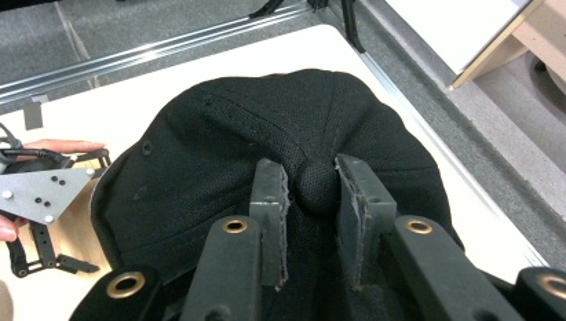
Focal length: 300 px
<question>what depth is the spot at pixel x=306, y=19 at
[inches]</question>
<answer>57.3 inches.</answer>
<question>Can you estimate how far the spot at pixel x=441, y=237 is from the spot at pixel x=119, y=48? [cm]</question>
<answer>147.2 centimetres.</answer>
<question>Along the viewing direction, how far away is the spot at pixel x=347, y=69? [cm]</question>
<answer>54.4 centimetres.</answer>
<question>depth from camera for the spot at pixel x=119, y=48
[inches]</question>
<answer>49.3 inches.</answer>
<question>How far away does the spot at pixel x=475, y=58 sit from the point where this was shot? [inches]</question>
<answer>49.8 inches.</answer>
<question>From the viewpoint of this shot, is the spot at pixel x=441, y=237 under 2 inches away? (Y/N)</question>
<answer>N.</answer>
